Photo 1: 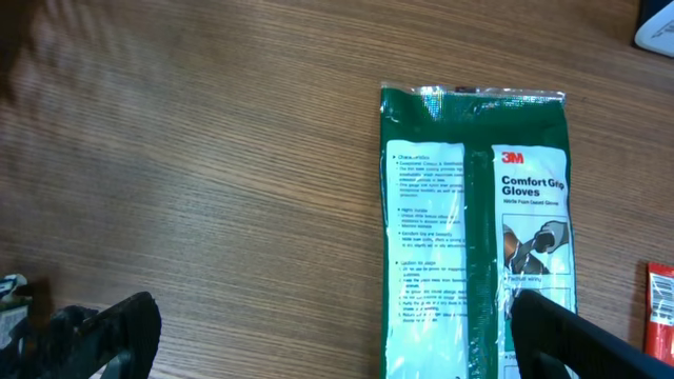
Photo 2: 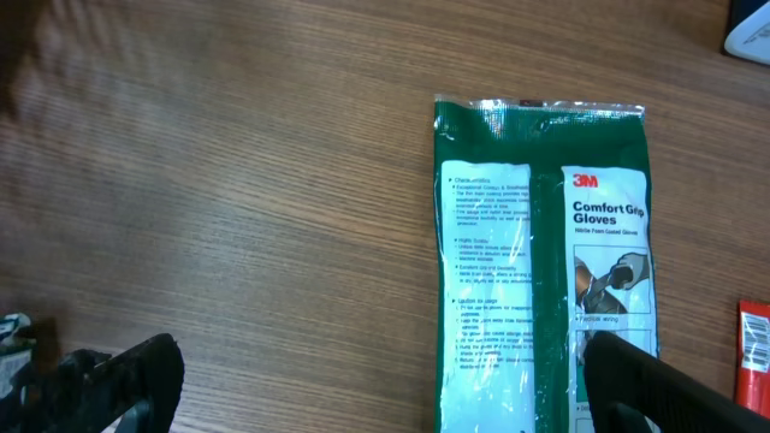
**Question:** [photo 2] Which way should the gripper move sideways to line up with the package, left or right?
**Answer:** Right

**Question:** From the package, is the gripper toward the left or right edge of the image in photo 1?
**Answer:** Left

